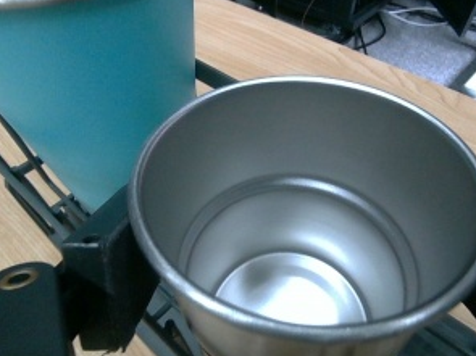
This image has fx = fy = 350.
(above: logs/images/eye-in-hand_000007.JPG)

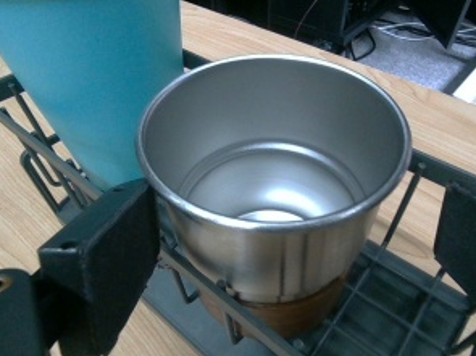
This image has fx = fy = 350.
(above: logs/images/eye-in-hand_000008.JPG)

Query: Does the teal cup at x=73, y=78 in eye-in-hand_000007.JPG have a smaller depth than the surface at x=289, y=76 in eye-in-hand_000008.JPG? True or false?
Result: True.
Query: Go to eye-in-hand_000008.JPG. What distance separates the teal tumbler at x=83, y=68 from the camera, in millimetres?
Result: 131
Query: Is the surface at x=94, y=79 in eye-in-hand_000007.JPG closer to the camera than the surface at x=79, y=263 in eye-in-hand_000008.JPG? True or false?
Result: False.
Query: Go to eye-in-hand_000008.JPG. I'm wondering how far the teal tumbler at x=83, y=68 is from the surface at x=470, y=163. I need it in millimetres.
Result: 274
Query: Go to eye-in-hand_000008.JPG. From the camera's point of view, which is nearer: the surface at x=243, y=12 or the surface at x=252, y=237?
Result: surface at x=252, y=237
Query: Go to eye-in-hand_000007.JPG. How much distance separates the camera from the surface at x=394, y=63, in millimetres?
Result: 1392
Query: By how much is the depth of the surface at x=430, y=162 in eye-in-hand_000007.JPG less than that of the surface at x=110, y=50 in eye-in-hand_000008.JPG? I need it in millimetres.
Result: 44
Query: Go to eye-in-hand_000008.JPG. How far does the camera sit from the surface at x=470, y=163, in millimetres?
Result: 263
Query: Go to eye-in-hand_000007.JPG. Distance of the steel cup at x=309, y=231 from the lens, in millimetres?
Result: 128
